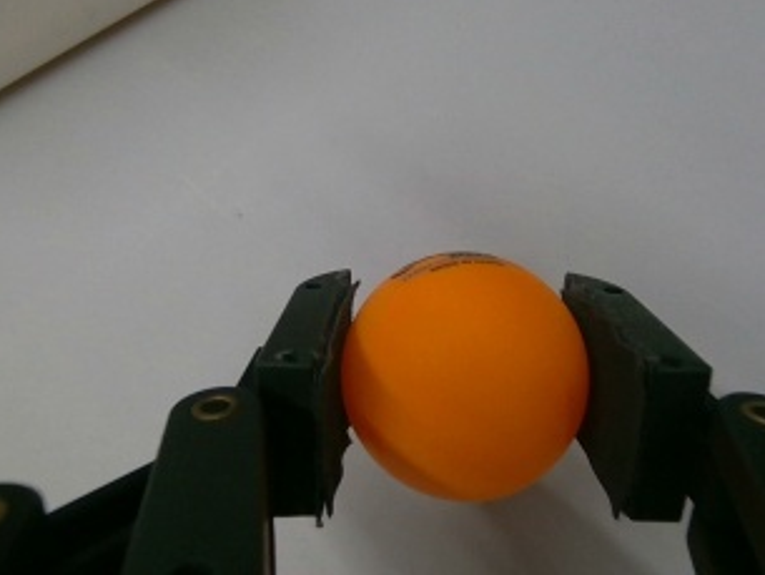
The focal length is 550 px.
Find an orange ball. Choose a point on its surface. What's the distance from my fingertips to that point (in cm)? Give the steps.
Where the fingertips would meet: at (446, 305), depth ≈ 11.2 cm
Orange ball: at (465, 362), depth ≈ 6.8 cm
Forward = object depth - fingertip depth = 6.8 - 11.2 = -4.4 cm
Right of the fingertips ≈ -0.1 cm
Down from the fingertips ≈ 0.5 cm
Distance = √(forward² + right² + down²) = √((-4.4)² + (-0.1)² + 0.5²) = 4.4 cm
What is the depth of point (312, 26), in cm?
22.8
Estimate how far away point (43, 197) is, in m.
0.193
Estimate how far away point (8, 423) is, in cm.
14.7
